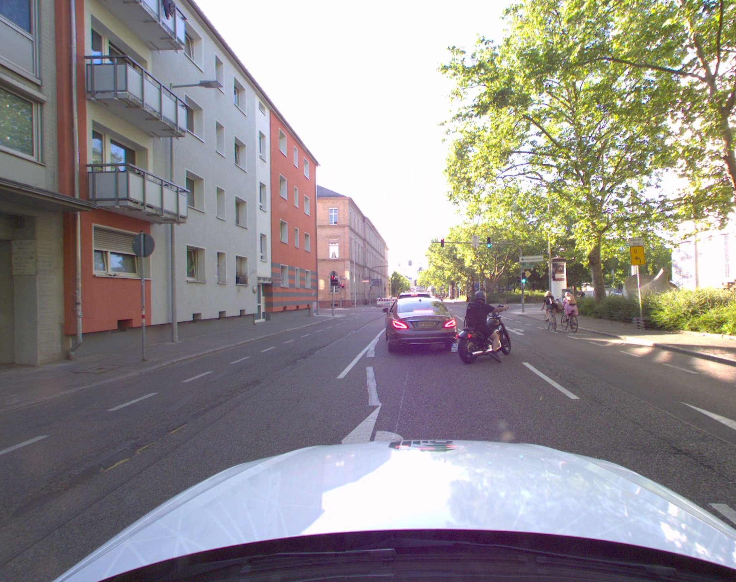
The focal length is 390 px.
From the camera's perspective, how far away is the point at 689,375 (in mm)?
6443

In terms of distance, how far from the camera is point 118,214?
12.1 meters

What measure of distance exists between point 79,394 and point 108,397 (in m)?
0.79

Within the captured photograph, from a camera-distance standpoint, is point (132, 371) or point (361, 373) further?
point (132, 371)

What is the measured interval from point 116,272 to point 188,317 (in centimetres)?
327

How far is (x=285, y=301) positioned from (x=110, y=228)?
13.7 metres

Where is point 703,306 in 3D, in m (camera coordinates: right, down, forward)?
(11.13, 0.52, 11.63)

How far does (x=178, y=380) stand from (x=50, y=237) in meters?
5.13

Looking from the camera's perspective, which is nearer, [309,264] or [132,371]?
[132,371]

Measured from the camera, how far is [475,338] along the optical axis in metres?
8.60

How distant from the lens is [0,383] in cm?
825

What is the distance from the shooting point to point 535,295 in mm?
49627

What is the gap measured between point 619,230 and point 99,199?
2346cm

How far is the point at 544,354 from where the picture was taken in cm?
927

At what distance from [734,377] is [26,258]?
1492cm

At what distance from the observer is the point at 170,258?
46.6 ft

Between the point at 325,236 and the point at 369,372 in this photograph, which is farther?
the point at 325,236

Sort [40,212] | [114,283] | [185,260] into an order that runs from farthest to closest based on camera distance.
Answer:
[185,260], [114,283], [40,212]

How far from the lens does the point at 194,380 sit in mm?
8202

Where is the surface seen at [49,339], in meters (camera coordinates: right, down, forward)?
(-7.33, 1.13, 10.14)

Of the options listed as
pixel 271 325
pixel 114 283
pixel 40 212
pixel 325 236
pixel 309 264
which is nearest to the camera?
pixel 40 212

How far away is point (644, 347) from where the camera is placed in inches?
392

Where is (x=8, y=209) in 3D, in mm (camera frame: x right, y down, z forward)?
(-7492, -1706, 9298)
